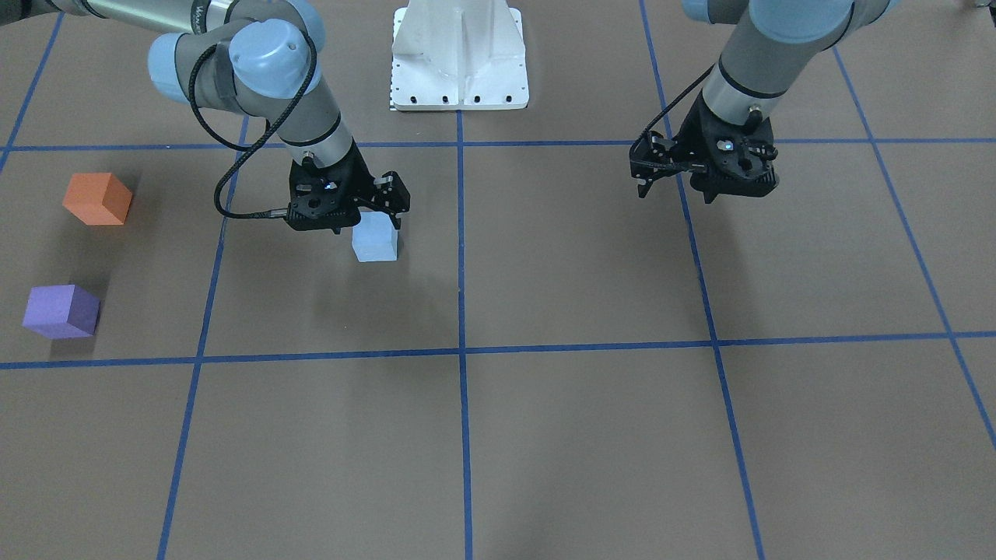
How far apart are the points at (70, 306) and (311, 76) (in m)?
0.55
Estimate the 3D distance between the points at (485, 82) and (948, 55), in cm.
100.4
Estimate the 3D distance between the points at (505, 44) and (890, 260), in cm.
80.4
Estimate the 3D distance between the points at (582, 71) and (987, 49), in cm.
90.7
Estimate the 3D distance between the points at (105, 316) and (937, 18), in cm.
175.0
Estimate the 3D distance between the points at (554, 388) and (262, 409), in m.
0.43
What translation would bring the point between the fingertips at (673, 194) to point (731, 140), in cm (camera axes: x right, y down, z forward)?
0.6, -2.9, -16.9
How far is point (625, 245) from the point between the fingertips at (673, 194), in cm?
20.6
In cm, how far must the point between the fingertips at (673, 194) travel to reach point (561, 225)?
24.2
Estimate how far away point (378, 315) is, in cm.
85.1
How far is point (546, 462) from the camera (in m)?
0.77
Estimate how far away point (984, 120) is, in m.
1.08
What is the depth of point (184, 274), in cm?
86.3
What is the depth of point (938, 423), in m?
0.82
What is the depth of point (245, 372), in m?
0.81
